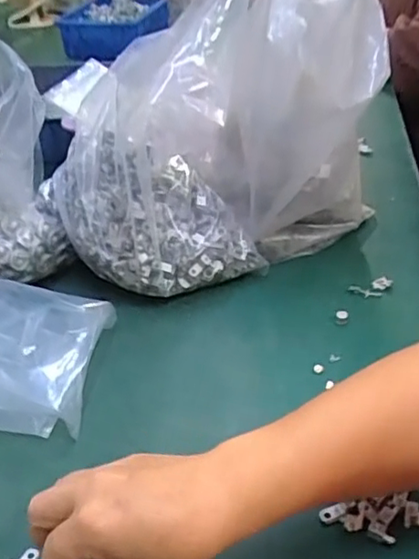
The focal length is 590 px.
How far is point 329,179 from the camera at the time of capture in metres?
0.59

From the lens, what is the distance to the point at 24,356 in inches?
18.54

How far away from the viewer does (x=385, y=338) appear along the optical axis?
511 millimetres

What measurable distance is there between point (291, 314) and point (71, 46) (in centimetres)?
99.7

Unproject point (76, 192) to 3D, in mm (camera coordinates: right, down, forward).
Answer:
(-132, -85, 602)

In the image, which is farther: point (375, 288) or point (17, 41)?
point (17, 41)

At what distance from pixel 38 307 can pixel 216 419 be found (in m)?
0.19

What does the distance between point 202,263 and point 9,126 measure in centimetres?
22.0

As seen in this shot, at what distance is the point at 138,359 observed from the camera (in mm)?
508

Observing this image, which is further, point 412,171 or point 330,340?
point 412,171

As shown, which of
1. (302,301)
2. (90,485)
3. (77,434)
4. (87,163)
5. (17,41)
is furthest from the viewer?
(17,41)

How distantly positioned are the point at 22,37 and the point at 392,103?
103.1cm

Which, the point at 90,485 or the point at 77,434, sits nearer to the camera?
the point at 90,485

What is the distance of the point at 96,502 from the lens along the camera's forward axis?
30.0 cm

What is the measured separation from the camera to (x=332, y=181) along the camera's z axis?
0.59m

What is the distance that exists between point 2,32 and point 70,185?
1161 mm

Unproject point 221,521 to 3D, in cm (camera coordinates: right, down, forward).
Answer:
(0.6, 12.4, 29.6)

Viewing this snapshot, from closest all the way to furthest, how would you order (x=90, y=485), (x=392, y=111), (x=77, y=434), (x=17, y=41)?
(x=90, y=485) → (x=77, y=434) → (x=392, y=111) → (x=17, y=41)

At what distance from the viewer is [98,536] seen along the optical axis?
29.0 cm

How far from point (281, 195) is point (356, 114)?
0.11 metres

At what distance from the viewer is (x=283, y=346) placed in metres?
0.51

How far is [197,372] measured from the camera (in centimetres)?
49.4

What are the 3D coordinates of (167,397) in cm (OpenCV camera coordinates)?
(-3.4, 9.6, 47.9)
